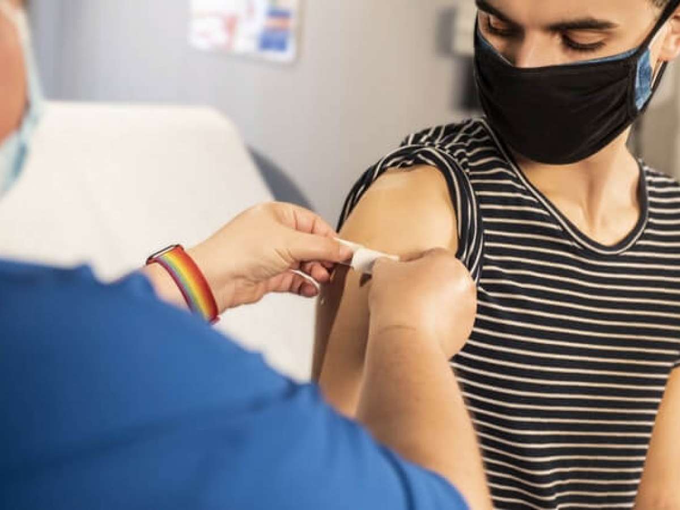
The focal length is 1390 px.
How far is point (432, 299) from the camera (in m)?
1.001
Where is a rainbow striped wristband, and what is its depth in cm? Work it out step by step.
Location: (188, 281)
Opposite edges: (164, 249), (217, 321)
Size in the image = √((217 - 164)² + (321 - 249)²) = 89 px
Actual size ≈ 7.0 cm
Distance = focal length × actual size / size in the image = 1390 × 7.0 / 89 = 109.3 cm
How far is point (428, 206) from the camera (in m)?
1.201
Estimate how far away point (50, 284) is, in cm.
76.4
